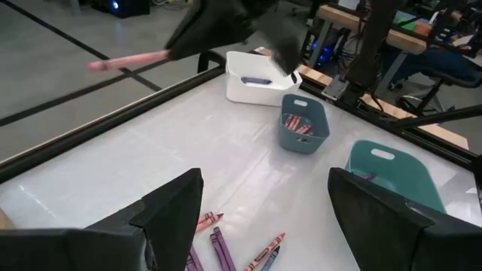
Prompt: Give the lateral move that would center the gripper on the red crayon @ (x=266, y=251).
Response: 2.5 cm to the right

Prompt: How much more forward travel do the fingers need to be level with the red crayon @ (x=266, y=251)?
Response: Approximately 18.9 cm

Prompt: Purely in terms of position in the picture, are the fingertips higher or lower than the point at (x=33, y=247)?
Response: Higher

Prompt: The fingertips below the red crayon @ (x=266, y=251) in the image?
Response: No

